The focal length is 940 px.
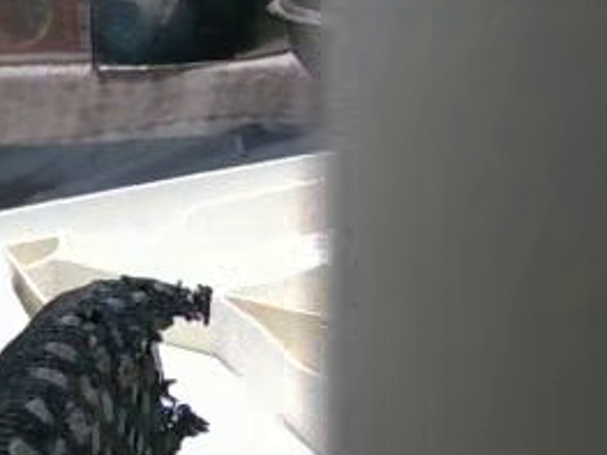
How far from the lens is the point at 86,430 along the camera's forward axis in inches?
2.86

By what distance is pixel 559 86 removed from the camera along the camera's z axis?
0.115 ft

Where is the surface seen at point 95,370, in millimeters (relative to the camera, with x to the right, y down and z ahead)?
(-17, 12, 79)

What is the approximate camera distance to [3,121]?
108.9 centimetres

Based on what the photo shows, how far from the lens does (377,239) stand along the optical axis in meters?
0.046

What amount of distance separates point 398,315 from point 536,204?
0.011 m

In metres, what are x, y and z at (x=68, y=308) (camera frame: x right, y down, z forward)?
(-0.022, 0.008, 0.089)

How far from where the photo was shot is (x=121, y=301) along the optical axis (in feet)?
0.299

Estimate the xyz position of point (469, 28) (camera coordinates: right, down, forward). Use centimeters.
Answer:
(0.7, -0.8, 3.8)

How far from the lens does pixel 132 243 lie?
0.512 metres

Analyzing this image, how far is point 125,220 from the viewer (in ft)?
1.747

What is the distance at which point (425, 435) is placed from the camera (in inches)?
1.72

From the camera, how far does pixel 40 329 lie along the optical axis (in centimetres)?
8.6
